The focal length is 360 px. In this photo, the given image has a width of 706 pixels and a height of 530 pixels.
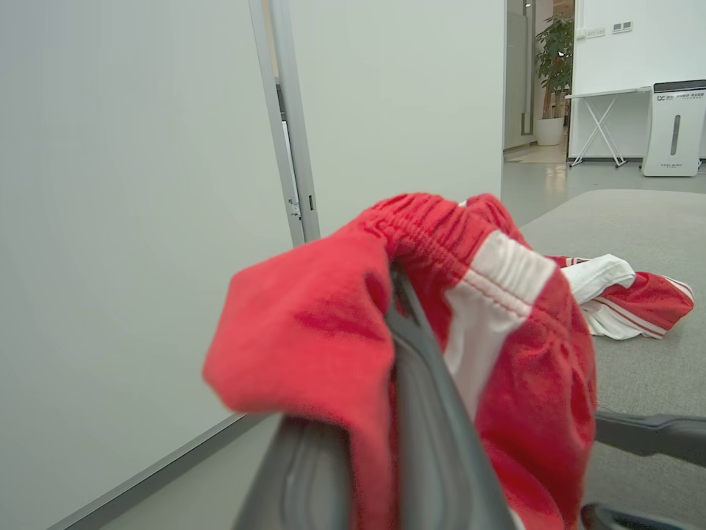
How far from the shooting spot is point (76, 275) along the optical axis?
55.4cm

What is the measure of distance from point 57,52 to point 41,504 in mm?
698

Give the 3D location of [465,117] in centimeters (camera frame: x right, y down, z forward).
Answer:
(37.8, -49.3, 117.3)

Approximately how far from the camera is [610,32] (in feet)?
8.562

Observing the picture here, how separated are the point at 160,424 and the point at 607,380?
73.2cm

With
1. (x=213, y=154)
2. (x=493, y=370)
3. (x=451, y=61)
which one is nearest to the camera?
(x=493, y=370)

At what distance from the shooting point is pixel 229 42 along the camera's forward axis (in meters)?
0.637

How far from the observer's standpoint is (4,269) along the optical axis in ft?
1.617

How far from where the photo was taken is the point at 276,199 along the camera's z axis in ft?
2.517

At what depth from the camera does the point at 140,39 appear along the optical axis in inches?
21.42

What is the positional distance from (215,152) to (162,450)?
577 millimetres

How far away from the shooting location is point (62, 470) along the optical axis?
23.15 inches

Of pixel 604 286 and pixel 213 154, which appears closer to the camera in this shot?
pixel 604 286

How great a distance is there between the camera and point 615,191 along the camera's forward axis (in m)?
1.025

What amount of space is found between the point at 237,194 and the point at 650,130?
308.3cm

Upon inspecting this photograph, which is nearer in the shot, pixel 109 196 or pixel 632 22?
pixel 109 196

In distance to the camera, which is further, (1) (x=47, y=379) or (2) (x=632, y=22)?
(2) (x=632, y=22)

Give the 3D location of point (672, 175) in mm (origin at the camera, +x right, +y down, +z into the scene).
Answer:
(2378, -664, 2513)

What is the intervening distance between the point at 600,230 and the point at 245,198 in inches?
29.71

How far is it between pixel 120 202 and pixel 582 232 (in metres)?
0.885

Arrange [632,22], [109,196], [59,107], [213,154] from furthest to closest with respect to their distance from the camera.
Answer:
1. [632,22]
2. [213,154]
3. [109,196]
4. [59,107]

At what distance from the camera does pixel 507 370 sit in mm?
91

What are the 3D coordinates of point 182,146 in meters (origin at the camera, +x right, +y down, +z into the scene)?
(-0.295, -0.207, 0.623)
